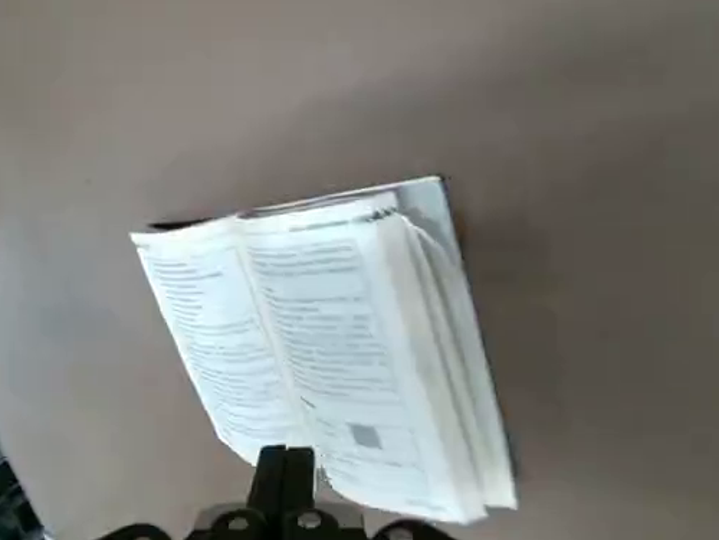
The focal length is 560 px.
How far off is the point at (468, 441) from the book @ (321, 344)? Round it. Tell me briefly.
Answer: approx 5 inches
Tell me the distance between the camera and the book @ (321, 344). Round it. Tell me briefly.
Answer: I'd estimate 16 inches.
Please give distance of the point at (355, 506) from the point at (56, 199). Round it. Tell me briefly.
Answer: Just about 19 inches.
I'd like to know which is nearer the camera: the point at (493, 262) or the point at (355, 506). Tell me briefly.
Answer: Should be the point at (493, 262).
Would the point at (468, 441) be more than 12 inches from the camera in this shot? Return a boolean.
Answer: true
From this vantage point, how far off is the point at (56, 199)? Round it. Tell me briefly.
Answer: 25 inches.
